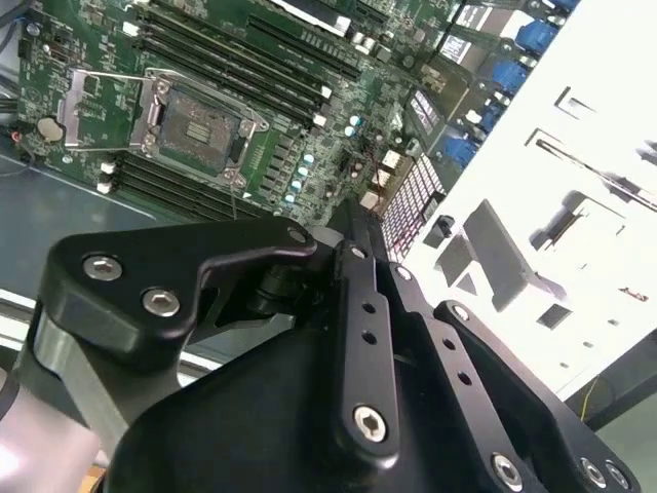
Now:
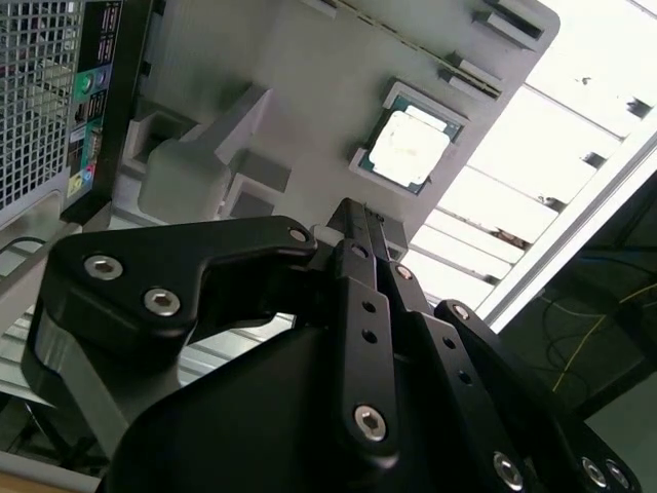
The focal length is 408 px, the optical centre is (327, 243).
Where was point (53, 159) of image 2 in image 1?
hidden
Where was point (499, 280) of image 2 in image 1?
[620, 323]
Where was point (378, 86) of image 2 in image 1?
[566, 198]
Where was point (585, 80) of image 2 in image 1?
out of view
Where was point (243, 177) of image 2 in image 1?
[476, 263]
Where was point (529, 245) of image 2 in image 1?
[648, 299]
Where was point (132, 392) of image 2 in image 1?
on the gripper
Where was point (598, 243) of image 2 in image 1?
hidden
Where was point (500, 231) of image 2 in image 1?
[628, 289]
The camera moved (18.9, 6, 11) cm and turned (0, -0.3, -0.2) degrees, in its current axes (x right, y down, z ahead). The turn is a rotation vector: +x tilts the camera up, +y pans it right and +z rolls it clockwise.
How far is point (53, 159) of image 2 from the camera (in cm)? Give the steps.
In image 1: hidden, so can't triangulate
Depth: about 23.0 cm
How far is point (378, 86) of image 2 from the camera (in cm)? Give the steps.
In image 1: (566, 198)
Lens distortion: small
Corrected for the turn = (566, 198) rotated by (0, 0.3, 0.2) degrees = (569, 199)
Parallax in x = 569 - 378 = 191 px
Pixels from centre = 569 - 327 = 242 px
Depth = (focal length * move right - pixels from centre * move ahead) / parallax = (408 * 18.9 - 242 * 11) / 191 = (7711.2 - 2662) / 191 = 5049.2 / 191 = 26.4 cm
